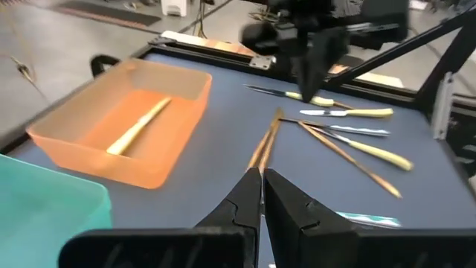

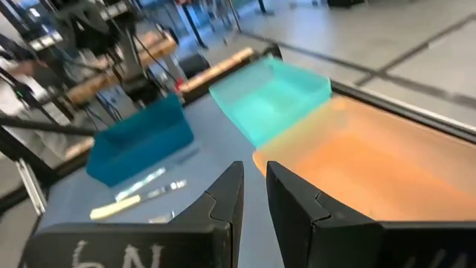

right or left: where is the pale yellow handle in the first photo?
right
